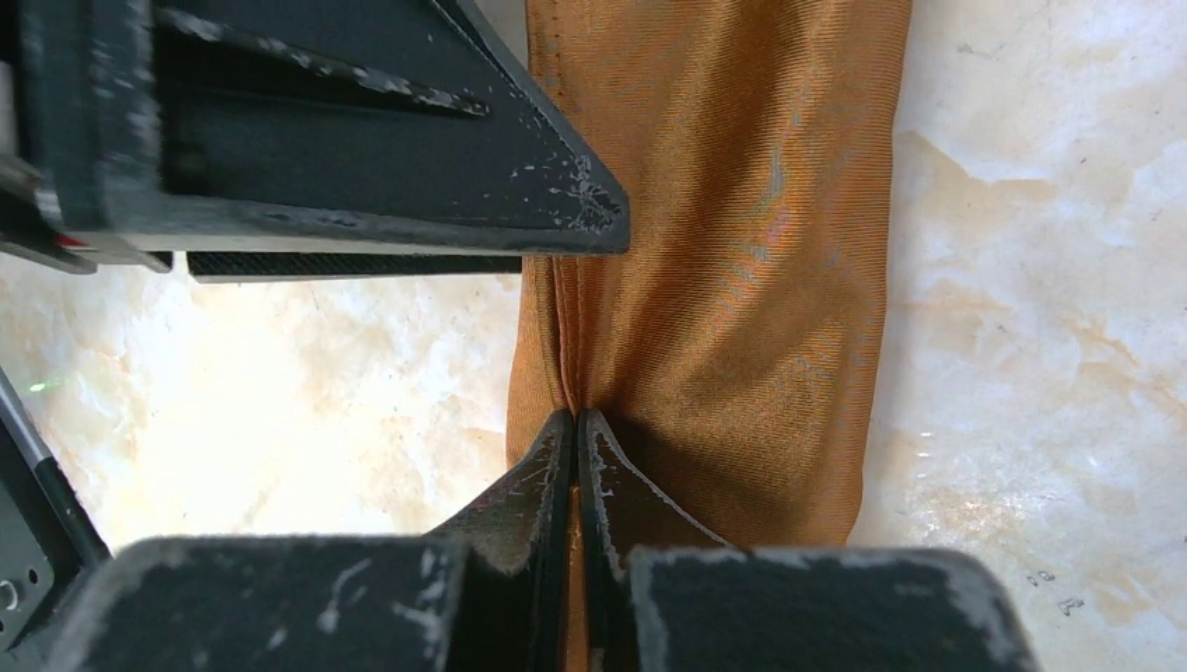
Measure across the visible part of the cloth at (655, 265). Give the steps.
Actual size ≈ 8.2 cm
Opposite edges: (527, 259), (885, 276)
Size in the image = √((885 - 527)² + (276 - 259)²) = 358 px
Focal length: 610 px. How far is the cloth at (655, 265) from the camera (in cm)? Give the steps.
Distance = focal length · actual size / size in the image = 610 · 8.2 / 358 = 14.0 cm
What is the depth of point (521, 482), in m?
0.097
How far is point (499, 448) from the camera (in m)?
0.168
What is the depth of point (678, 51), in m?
0.134
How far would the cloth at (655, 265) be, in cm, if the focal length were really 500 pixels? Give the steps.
Distance = focal length · actual size / size in the image = 500 · 8.2 / 358 = 11.5 cm
